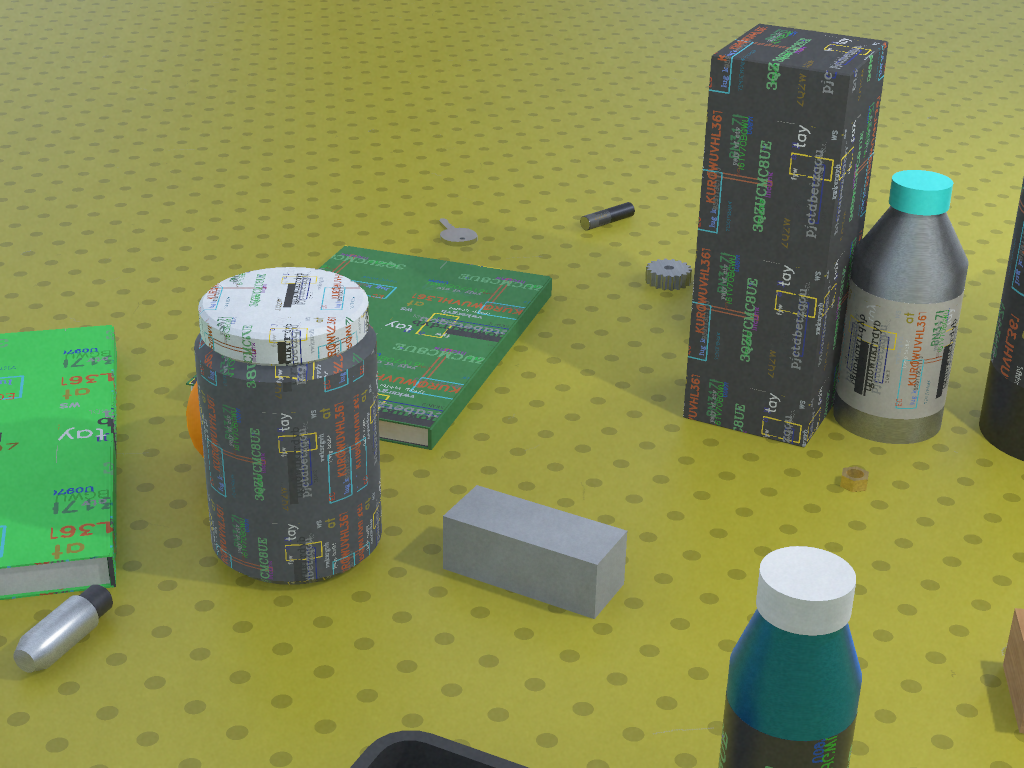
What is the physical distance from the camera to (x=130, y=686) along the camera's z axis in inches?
24.14

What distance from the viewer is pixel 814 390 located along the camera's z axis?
0.783 meters

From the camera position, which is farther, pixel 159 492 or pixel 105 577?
pixel 159 492

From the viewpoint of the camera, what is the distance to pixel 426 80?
4.499 ft

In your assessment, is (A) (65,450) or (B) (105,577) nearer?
(B) (105,577)

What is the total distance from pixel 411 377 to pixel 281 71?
0.647 metres

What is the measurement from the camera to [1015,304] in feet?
2.507

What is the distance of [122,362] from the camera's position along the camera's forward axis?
34.13 inches

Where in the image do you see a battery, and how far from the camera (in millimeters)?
[607, 216], 1060 millimeters

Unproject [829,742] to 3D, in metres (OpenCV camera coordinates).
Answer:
(0.101, 0.114, 0.484)

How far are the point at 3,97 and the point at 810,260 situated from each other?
2.719 feet

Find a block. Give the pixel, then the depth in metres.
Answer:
(535, 550), 0.659 metres

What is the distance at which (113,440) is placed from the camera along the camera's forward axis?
0.759 metres

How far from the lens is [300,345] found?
24.44 inches

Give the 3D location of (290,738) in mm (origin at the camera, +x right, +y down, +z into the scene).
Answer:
(-86, 137, 587)

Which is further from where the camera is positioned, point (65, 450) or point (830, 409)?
point (830, 409)

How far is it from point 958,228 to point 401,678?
2.041 ft

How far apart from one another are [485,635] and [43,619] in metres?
0.183

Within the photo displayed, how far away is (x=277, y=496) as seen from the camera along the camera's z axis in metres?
0.649
